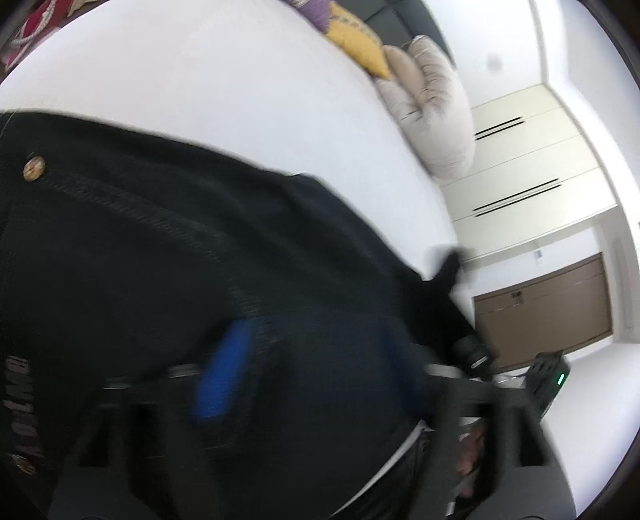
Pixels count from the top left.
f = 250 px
Check which of the spot at pixel column 432, row 70 and the spot at pixel column 177, row 93 is farther from the camera. The spot at pixel column 432, row 70
What depth would a depth sensor at the camera report for the spot at pixel column 417, row 120? 960mm
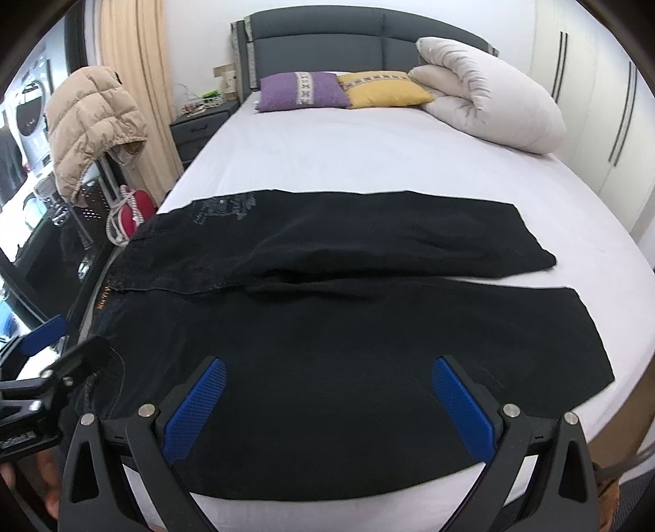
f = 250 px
Check which of the spot at pixel column 364, row 309 and the spot at pixel column 434, row 92 is farther from the camera. The spot at pixel column 434, row 92
What depth would a depth sensor at the camera report for the spot at pixel column 452, row 298? 275mm
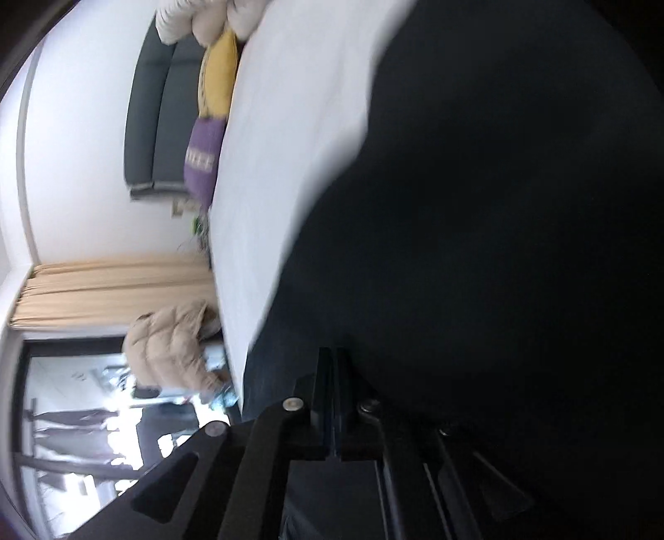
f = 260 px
Check which of the spot at pixel column 188, row 268 and the spot at pixel column 157, row 111 is farther from the camera. The spot at pixel column 188, row 268
What depth would a depth sensor at the camera report for the spot at pixel column 141, row 229? 1527mm
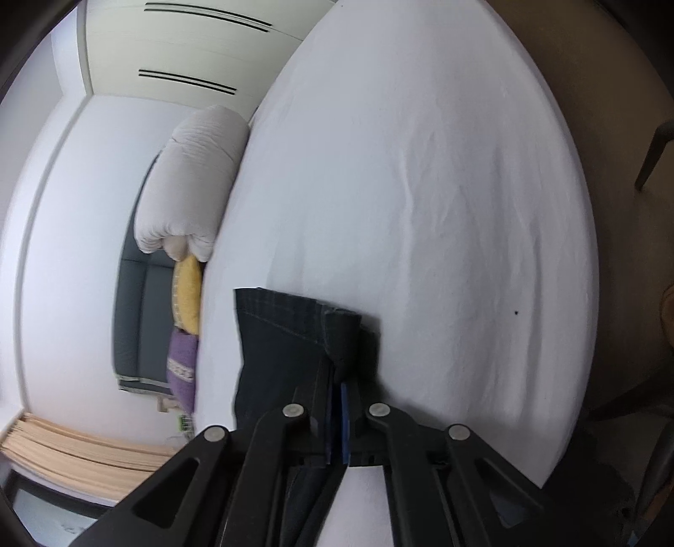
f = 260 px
Check which of the spot at pixel column 149, row 294 and the spot at pixel column 204, row 401 is farther from the camera. The spot at pixel column 149, row 294
What depth would a depth sensor at the camera report for the spot at pixel column 318, row 460? 66mm
